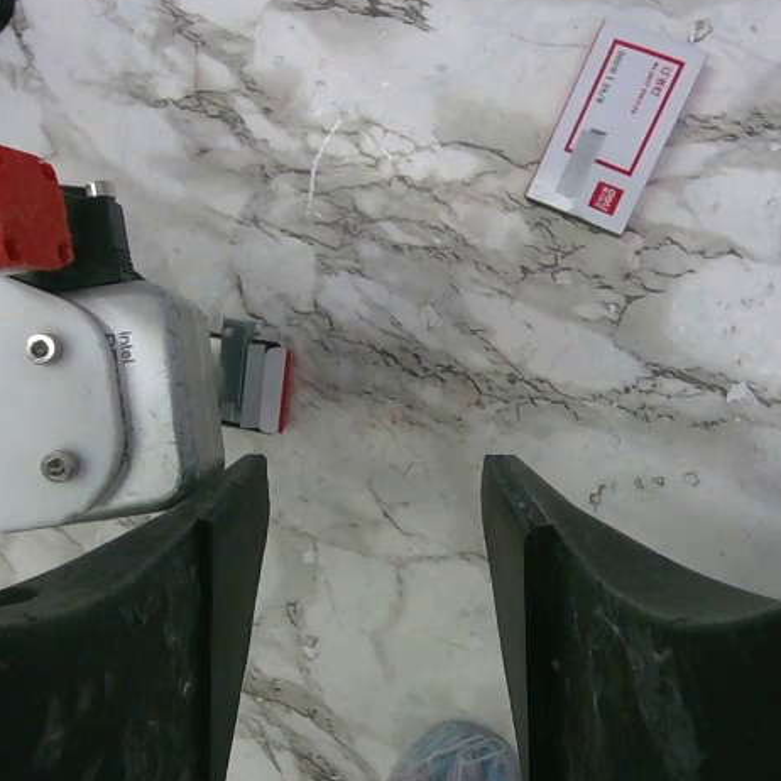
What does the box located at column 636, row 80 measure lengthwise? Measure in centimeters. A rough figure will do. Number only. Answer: 7
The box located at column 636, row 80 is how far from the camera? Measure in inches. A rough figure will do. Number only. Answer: 9
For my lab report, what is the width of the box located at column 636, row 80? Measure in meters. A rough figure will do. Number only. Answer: 0.04
